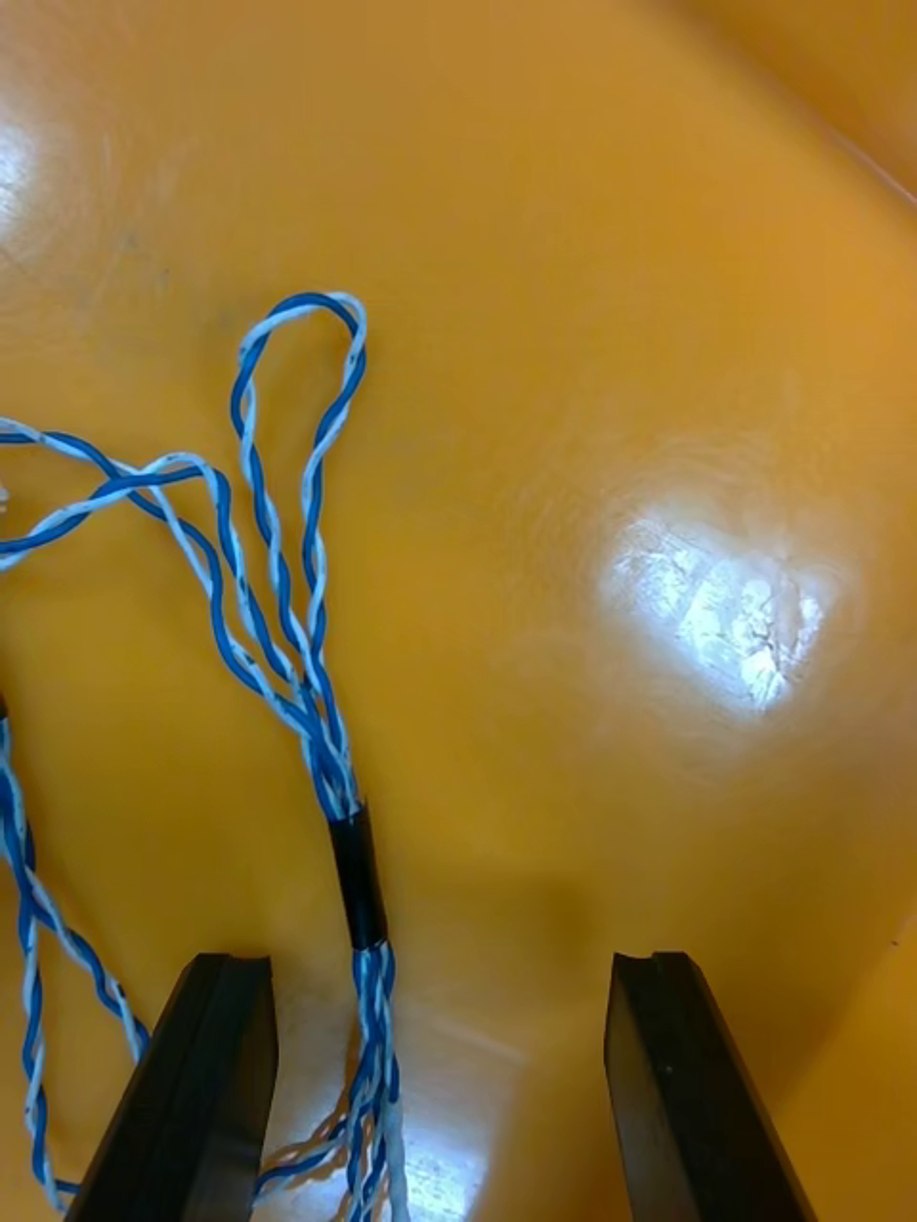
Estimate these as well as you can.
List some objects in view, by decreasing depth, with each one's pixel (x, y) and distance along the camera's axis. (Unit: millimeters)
1. blue white twisted cable: [369, 1140]; 111 mm
2. blue white twisted cable: [37, 909]; 94 mm

